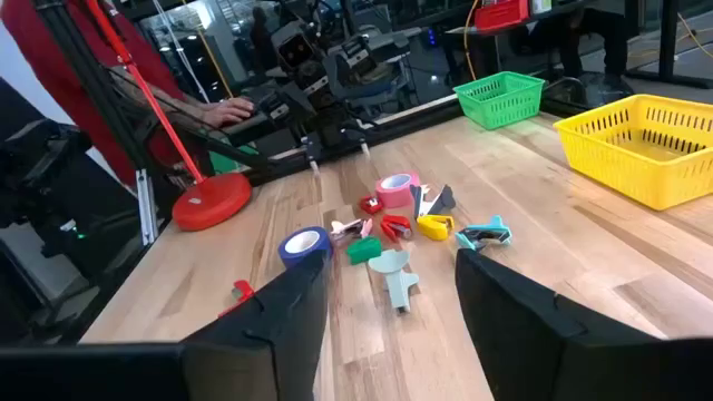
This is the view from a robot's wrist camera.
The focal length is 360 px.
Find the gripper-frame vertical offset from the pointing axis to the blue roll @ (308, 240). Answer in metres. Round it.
0.14 m down
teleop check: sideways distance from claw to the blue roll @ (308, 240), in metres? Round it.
0.08 m to the left
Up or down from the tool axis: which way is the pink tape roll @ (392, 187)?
down
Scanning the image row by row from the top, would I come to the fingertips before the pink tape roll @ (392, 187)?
no
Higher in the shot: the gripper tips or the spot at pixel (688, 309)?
the gripper tips
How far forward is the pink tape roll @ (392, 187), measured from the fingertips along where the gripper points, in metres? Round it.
0.38 m
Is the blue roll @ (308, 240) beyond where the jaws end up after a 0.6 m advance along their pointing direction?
no
